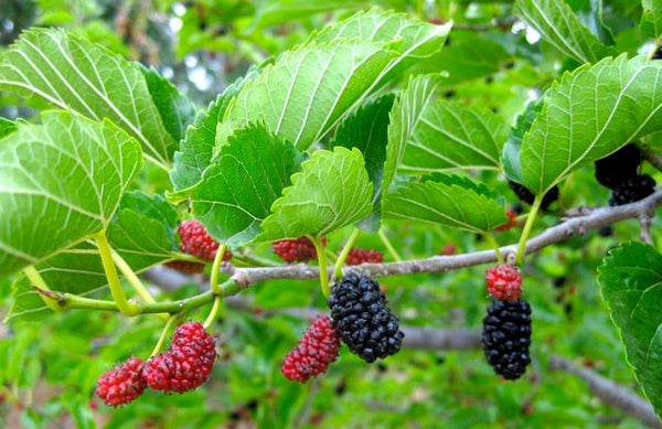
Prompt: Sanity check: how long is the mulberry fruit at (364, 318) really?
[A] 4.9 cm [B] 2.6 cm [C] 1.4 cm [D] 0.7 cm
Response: [B] 2.6 cm

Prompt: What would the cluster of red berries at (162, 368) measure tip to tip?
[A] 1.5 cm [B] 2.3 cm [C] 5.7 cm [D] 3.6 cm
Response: [D] 3.6 cm

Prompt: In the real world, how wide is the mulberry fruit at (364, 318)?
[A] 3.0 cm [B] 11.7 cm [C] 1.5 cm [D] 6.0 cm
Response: [C] 1.5 cm

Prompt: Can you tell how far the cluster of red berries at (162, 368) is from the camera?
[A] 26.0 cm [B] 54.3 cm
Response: [A] 26.0 cm

